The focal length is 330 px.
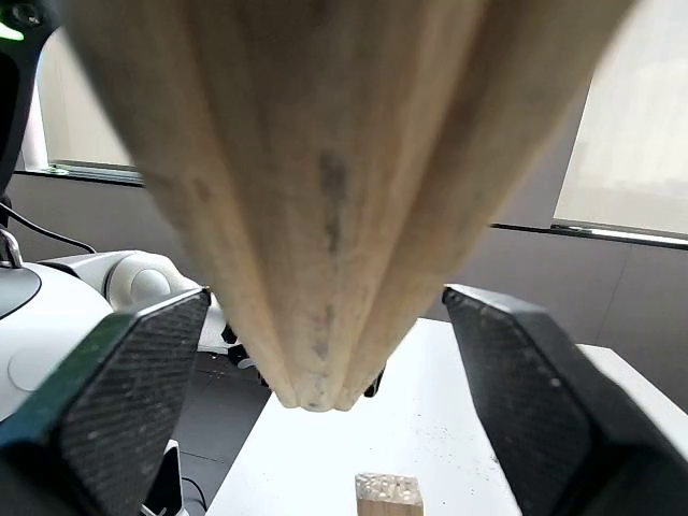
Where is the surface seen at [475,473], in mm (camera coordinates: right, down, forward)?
(188, 270, 446)

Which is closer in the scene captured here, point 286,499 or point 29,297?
point 29,297

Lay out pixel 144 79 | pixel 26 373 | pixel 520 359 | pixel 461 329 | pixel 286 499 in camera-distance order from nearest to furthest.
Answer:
pixel 144 79 → pixel 520 359 → pixel 461 329 → pixel 26 373 → pixel 286 499

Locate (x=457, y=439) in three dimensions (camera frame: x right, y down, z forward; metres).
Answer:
(0.183, 0.249, 0.500)

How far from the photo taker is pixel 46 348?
0.164 meters

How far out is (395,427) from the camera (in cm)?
51.3

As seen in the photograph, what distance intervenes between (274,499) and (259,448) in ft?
0.259

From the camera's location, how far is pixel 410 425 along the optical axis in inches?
20.46

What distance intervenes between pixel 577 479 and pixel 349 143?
0.062 m

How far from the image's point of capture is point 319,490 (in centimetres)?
40.8

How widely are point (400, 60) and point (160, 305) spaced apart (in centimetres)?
7.1

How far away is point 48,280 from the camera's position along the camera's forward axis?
0.647 feet

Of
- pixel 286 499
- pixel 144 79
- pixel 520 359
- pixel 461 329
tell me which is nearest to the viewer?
pixel 144 79

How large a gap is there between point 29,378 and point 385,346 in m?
0.170

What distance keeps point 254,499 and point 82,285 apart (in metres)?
0.321

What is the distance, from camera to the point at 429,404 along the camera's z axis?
22.30 inches

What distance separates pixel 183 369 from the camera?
8.5 cm

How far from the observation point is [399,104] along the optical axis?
1.49 inches

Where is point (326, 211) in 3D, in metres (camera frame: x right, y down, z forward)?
(-0.002, -0.010, 0.048)

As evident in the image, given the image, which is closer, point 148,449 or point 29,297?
point 148,449

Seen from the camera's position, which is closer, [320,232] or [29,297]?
[320,232]

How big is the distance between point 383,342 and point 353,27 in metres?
0.073

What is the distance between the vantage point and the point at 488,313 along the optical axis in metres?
0.077
